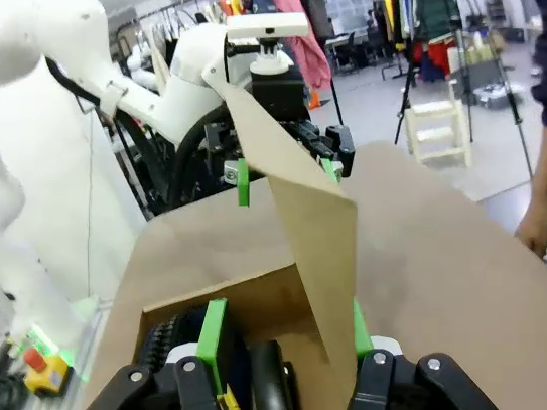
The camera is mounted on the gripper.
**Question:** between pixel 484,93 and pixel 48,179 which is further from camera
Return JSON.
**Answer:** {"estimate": "pixel 484,93"}

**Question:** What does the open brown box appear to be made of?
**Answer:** The box seems to be made of cardboard.

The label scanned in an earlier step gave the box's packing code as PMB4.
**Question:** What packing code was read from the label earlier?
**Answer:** The packing code was PMB4.

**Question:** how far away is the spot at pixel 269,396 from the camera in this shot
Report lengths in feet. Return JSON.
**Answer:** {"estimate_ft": 0.9}

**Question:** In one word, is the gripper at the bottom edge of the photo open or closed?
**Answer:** Open

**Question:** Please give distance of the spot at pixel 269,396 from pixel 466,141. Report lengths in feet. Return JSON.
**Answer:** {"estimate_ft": 8.2}

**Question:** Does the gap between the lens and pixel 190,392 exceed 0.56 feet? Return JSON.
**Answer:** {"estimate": false}

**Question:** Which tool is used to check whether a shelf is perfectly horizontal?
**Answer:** A spirit level

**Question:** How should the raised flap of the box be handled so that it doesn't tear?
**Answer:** Gently, without yanking it

